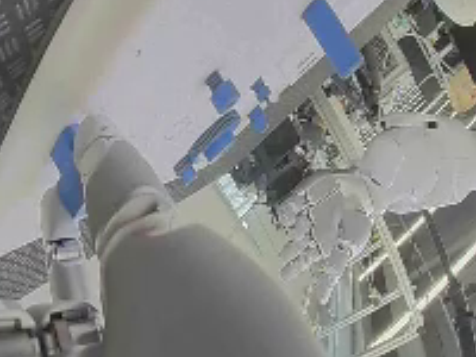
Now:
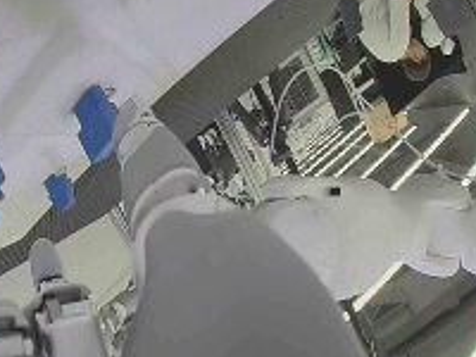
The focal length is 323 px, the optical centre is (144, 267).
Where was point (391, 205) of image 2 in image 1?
[470, 139]
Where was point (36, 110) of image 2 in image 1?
[291, 59]
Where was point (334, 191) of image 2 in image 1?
[430, 125]
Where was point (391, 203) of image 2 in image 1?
[470, 137]
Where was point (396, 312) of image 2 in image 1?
out of view
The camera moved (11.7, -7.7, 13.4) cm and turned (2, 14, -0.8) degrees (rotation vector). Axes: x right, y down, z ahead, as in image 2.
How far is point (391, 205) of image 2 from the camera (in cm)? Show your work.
In image 1: (470, 139)
Lens distortion: too large to triangulate
Depth by eye ≈ 29.2 cm
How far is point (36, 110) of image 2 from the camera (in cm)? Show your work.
In image 1: (291, 59)
Lens distortion: too large to triangulate
Depth by eye ≈ 13.9 cm
